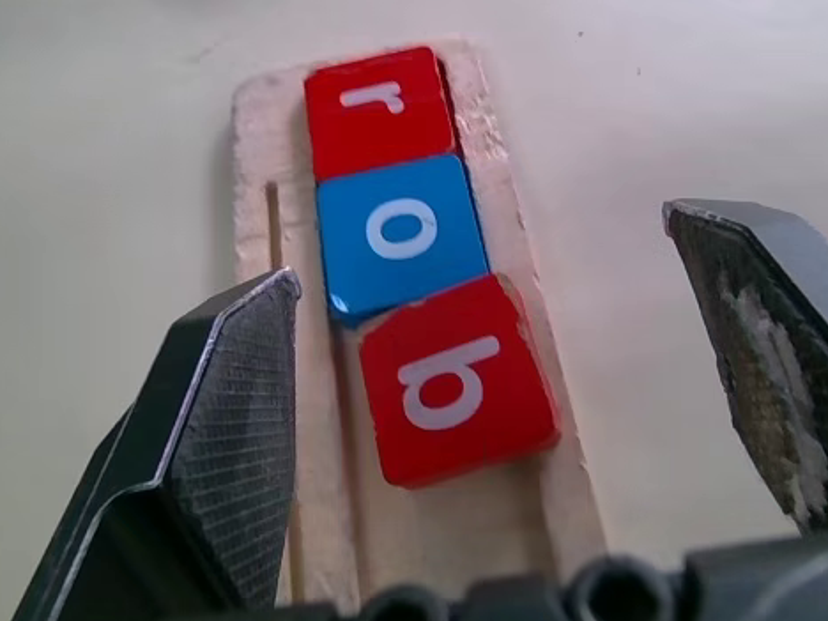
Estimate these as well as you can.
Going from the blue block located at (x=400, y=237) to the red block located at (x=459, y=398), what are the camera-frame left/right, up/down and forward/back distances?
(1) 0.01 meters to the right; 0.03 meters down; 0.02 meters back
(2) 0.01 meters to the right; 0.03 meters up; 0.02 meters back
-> 1
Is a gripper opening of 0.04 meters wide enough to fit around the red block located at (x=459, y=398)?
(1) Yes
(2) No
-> 1
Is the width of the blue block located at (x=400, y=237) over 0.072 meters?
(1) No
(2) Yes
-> 1
